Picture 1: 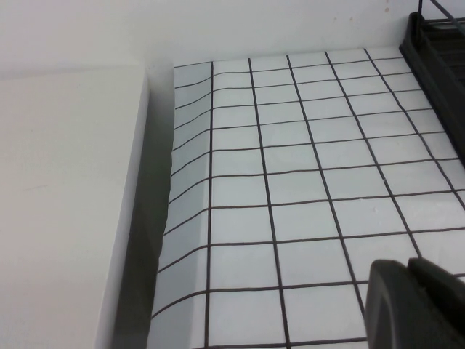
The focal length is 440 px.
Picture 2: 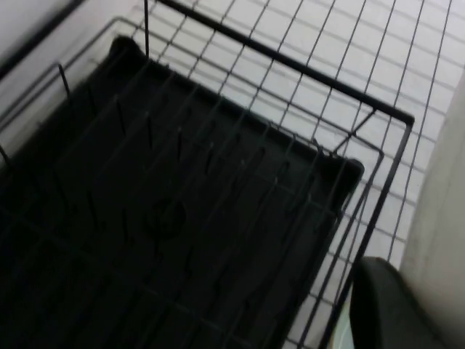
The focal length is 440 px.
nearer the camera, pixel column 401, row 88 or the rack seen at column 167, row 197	The rack seen at column 167, row 197
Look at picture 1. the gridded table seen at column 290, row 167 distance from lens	39.6 centimetres
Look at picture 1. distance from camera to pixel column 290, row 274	30.6 centimetres
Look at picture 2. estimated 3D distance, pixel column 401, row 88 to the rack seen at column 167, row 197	31.1 centimetres
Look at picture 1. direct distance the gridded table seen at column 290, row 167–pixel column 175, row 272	14.4 centimetres
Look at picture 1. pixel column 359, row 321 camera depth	27.7 centimetres
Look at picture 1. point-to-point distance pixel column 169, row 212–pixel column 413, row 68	33.5 centimetres
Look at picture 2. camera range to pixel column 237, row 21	52.5 centimetres
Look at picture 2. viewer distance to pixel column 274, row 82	50.6 centimetres
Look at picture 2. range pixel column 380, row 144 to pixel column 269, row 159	13.9 centimetres
